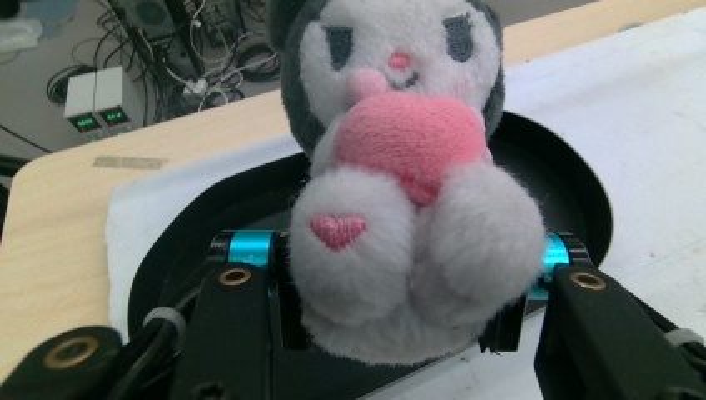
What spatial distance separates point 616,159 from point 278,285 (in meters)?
0.304

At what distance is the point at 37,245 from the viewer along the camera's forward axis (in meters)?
0.277

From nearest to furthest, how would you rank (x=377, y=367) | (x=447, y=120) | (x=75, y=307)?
(x=447, y=120)
(x=377, y=367)
(x=75, y=307)

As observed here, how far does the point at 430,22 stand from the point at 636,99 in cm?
34.2

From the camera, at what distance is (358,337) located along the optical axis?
66 mm

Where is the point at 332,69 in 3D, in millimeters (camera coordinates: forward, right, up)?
(77, -4, 28)

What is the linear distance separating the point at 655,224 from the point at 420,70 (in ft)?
0.874

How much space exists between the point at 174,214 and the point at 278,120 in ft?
0.423

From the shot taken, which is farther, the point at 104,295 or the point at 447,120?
the point at 104,295

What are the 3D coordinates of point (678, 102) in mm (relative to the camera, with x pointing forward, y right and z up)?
(314, 285, 85)

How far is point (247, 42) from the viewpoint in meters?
1.494

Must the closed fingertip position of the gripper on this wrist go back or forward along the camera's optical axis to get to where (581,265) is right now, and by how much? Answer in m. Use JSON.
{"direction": "back", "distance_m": 0.035}

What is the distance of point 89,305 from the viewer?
0.812ft

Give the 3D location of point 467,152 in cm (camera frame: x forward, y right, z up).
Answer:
(6.0, 1.9, 0.8)

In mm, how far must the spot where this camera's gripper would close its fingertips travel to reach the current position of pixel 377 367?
121

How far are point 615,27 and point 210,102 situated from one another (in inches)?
47.86

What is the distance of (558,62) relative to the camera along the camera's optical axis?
1.148ft

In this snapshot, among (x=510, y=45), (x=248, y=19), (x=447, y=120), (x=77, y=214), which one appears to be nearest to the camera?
(x=447, y=120)

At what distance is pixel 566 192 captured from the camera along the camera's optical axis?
0.258 metres

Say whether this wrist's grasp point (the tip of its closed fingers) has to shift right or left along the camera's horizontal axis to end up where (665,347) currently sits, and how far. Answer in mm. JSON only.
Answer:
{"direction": "right", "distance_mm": 37}

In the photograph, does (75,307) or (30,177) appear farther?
(30,177)

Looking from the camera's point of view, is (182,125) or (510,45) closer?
(182,125)

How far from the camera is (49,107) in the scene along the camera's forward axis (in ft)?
4.275

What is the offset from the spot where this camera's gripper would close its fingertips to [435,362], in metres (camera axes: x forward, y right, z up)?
(0.089, 0.037, -0.084)

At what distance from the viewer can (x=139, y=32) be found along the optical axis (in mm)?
1181

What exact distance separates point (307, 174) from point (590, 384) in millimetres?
223

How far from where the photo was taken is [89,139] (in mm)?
1147
